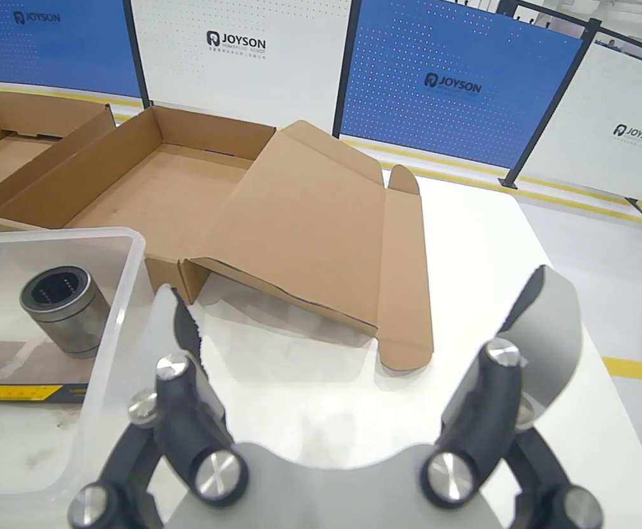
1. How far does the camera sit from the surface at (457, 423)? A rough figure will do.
Roughly 7 centimetres.
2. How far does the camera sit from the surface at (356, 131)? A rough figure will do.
Roughly 231 centimetres.
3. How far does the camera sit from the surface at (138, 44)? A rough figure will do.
Roughly 210 centimetres.
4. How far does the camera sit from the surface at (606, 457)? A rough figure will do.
Roughly 25 centimetres.
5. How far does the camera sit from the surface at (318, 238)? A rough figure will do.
Roughly 37 centimetres.
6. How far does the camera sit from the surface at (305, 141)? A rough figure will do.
Roughly 50 centimetres.
